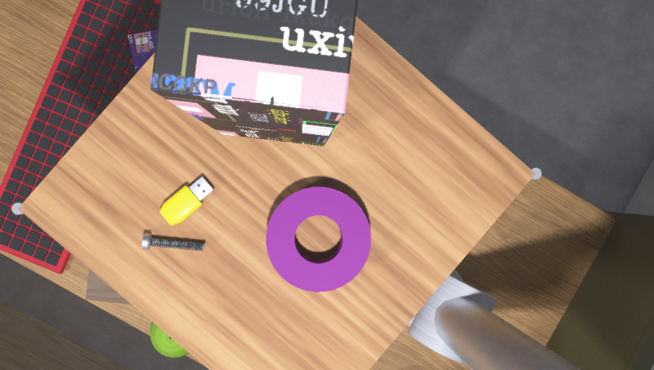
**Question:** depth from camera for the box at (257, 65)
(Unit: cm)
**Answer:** 22.0 cm

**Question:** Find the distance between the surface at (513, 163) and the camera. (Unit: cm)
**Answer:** 43.1 cm

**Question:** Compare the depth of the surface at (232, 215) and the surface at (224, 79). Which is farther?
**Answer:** The surface at (232, 215)

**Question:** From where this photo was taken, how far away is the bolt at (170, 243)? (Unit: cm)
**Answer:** 41.4 cm

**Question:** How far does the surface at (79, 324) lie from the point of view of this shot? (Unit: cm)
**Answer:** 162.8 cm

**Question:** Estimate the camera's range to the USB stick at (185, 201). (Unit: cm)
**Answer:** 41.3 cm

